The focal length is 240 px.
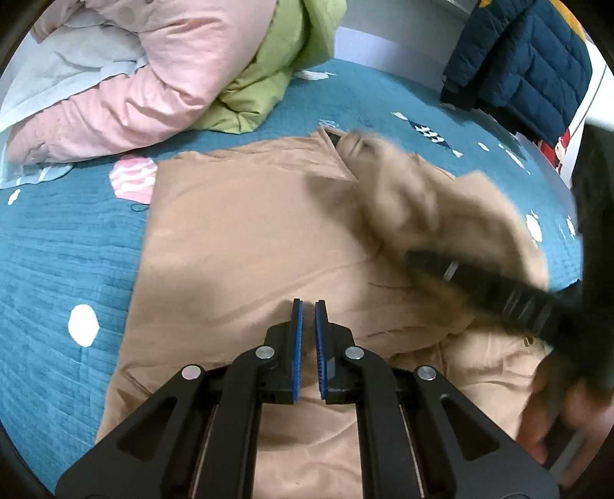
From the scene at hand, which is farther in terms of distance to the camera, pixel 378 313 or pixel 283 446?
pixel 378 313

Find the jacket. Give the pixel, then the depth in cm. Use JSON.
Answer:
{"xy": [246, 238], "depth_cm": 15.8}

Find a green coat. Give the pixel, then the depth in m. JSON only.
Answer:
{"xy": [276, 69], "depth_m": 0.289}

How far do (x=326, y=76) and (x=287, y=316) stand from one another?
59.0 cm

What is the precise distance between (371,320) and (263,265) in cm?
7.8

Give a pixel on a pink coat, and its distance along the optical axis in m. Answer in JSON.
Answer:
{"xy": [154, 77], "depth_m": 0.157}

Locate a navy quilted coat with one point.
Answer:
[526, 65]

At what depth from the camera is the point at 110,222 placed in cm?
17.4

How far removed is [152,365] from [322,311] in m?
0.102

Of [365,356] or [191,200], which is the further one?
[191,200]

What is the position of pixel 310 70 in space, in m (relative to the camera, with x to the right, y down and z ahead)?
(0.009, -0.462, 0.488)

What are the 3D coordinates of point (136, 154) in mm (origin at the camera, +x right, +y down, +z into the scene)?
(-221, -121, 227)

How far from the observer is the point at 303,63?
1.206 feet

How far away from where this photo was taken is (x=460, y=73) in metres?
0.390

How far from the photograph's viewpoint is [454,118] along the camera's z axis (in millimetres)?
545

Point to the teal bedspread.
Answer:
(58, 250)

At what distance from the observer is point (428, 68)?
1.990ft

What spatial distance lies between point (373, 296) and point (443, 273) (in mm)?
51

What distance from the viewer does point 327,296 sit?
14.6cm

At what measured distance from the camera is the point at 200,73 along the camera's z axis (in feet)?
0.552

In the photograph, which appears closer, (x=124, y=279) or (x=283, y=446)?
(x=283, y=446)

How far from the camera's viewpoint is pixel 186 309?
0.405 ft
